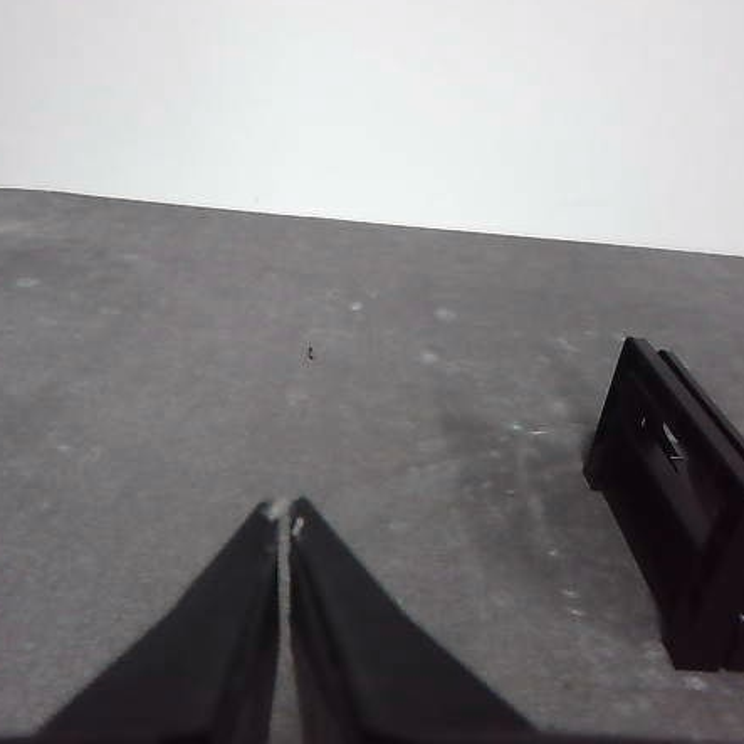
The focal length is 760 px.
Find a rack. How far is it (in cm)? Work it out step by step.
Pixel: (691, 516)
Edge pixels: (696, 380), (696, 669)
Span in the image = 669 - 380 = 289 px
True span ≈ 11.1 cm
Depth = focal length × true span / span in the image = 760 × 11.1 / 289 = 29.2 cm
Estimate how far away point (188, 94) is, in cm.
70.4
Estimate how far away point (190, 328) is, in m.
0.510
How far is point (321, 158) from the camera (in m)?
0.723
